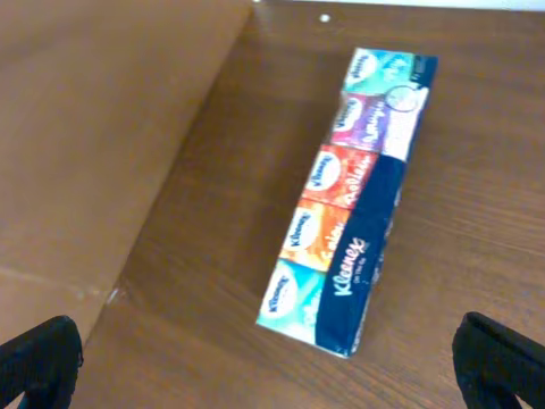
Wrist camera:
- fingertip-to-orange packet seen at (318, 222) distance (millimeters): 204
